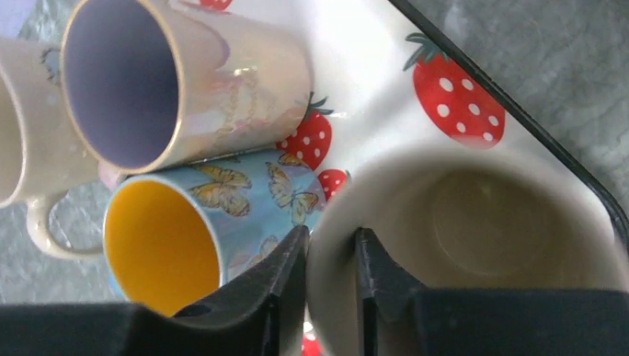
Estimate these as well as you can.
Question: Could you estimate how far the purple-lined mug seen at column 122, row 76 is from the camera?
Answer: 23.2 centimeters

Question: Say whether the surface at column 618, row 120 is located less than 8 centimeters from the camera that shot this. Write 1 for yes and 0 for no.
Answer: 0

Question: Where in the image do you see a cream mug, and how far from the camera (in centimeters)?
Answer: column 467, row 213, 22.4 centimeters

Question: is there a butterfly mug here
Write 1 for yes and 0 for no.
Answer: 1

